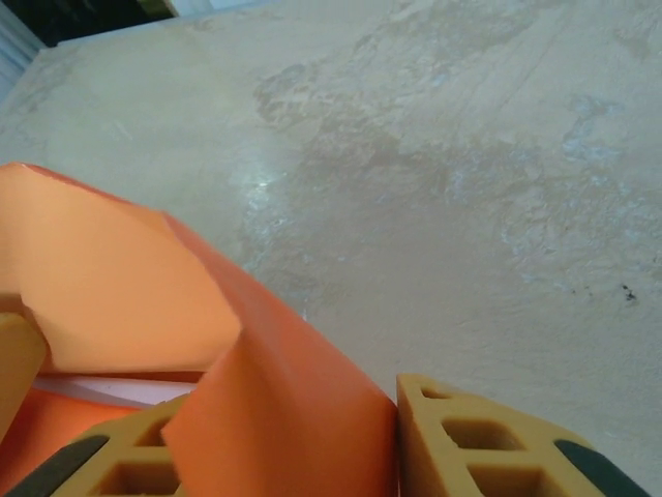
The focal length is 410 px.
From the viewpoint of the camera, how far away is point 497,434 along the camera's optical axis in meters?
0.067

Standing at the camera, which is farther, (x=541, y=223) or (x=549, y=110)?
(x=549, y=110)

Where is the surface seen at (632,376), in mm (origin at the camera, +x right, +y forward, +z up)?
(146, 194, -63)

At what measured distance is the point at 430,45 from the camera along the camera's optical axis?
35.0 centimetres

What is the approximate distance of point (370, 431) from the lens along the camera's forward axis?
6.8cm

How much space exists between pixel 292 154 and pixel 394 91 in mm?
100

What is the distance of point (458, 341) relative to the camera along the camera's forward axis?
0.228 metres

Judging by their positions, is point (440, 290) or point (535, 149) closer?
point (440, 290)

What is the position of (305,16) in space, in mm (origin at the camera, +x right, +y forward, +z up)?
(-25, 436, 247)

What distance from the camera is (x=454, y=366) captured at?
0.223 meters

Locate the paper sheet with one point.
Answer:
(103, 280)

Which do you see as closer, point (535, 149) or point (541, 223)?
point (541, 223)

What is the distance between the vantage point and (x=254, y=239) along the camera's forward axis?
0.311 metres

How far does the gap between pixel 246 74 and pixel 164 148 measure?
11.3cm

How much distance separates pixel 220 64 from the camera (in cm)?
44.5

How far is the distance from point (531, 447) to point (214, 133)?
384 millimetres

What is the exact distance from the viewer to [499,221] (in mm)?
254

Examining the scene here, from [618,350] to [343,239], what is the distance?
0.167m
